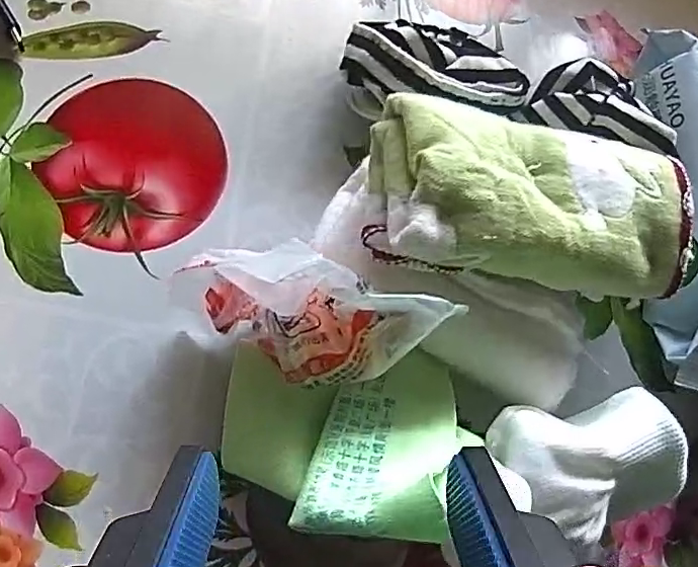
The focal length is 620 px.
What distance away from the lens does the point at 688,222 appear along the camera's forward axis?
0.195m

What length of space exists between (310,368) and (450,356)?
55 millimetres

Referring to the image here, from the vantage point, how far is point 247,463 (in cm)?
17.6

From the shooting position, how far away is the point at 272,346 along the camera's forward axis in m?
0.175

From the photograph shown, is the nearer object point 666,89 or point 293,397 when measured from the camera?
point 293,397

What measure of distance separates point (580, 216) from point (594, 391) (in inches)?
3.53

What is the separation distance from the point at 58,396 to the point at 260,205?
0.312 ft

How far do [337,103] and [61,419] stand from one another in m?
0.155

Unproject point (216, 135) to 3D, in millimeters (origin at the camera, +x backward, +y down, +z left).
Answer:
(-219, -54, 48)

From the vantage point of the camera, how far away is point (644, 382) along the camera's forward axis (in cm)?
25.0

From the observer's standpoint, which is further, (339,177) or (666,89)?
(666,89)

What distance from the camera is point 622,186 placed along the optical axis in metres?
0.191

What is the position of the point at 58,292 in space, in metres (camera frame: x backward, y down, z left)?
(-0.186, 0.002, 0.094)

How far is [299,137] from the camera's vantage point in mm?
229

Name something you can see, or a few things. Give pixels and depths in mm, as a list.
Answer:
- pale green sock (594, 451): 173 mm
- crinkled plastic bag (311, 316): 169 mm
- rolled green towel (535, 204): 177 mm
- green cloth (360, 444): 180 mm

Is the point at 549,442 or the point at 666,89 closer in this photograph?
the point at 549,442

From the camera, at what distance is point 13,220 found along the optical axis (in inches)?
7.37

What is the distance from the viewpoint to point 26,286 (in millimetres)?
183
